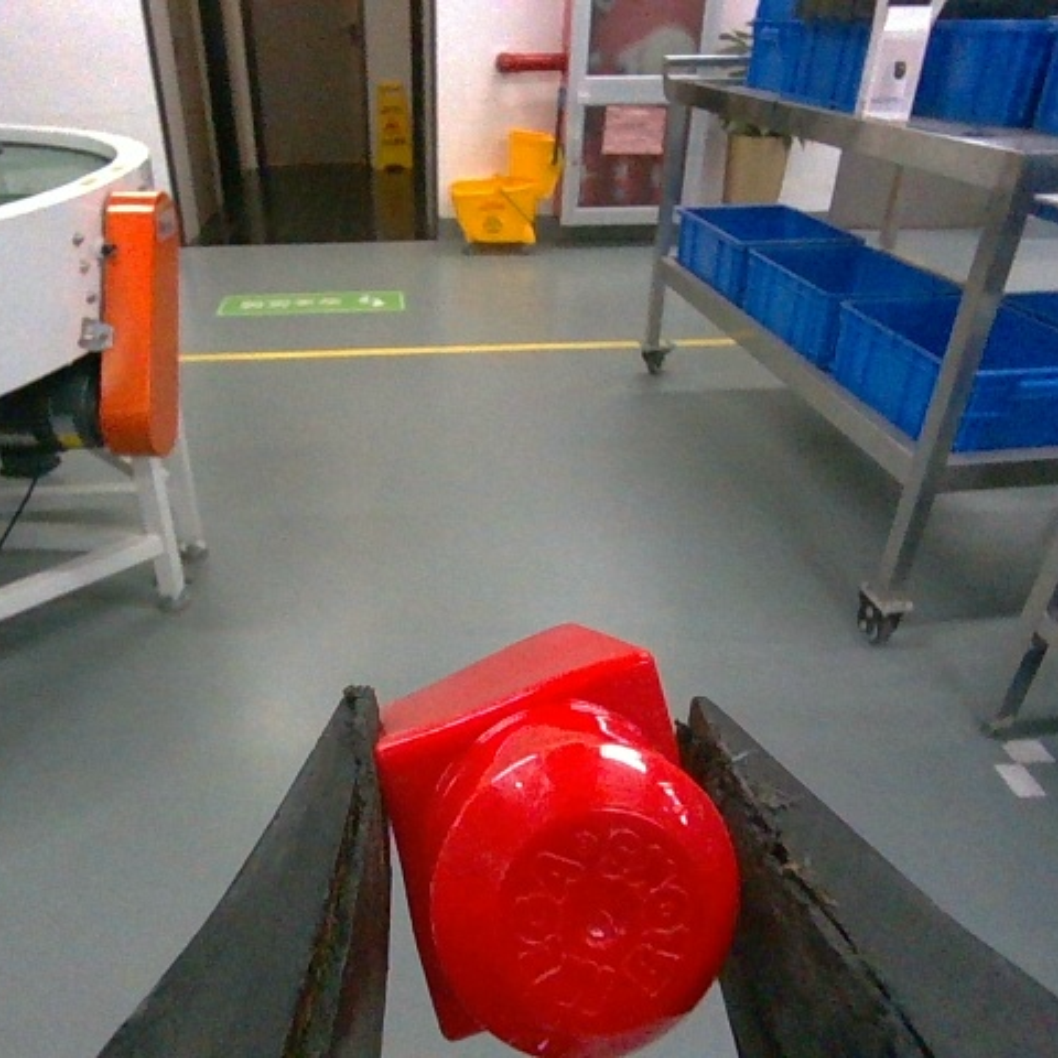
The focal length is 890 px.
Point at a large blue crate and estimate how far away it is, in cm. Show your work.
Pixel: (986, 65)
Edge pixels: (925, 62), (1043, 76)
Size in the image = sqrt((1043 - 925)^2 + (76 - 62)^2) = 119 px
Real size: about 23.6 cm
Depth = focal length * real size / size in the image = 890 * 23.6 / 119 = 176.5 cm
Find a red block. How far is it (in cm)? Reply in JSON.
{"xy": [569, 865], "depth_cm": 7.4}
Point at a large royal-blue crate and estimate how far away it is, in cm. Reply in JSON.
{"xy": [799, 285], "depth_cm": 202.1}
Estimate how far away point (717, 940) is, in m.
0.073
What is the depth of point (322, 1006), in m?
0.066
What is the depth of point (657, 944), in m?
0.073
